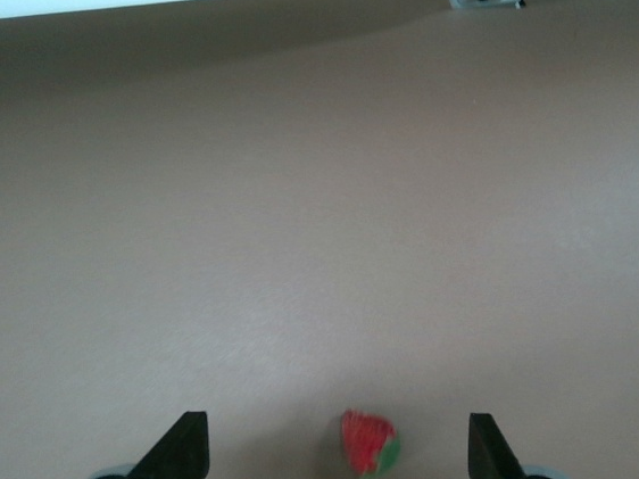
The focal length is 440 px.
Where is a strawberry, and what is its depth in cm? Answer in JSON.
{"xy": [370, 438], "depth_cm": 24.2}
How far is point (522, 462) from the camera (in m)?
0.27
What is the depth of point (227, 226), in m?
0.28
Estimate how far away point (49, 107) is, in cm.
27.6
